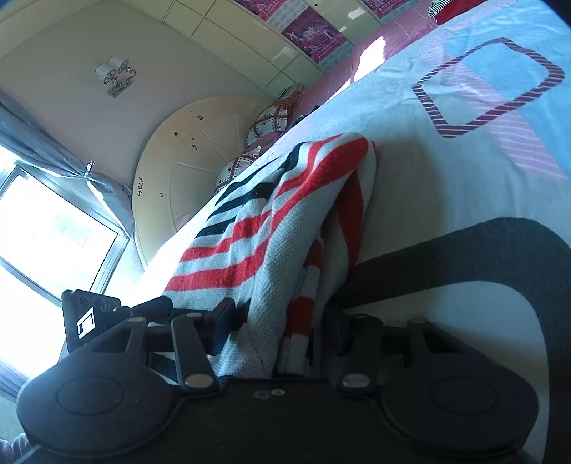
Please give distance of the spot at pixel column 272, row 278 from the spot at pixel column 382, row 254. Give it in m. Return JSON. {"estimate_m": 0.069}
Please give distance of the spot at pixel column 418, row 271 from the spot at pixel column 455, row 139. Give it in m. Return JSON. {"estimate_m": 0.090}
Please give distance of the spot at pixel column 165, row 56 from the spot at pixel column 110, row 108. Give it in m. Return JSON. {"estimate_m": 0.820}
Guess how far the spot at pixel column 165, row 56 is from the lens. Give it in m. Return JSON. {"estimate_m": 1.760}
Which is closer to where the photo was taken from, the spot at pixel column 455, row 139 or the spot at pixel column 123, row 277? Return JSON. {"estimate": "spot at pixel column 455, row 139"}
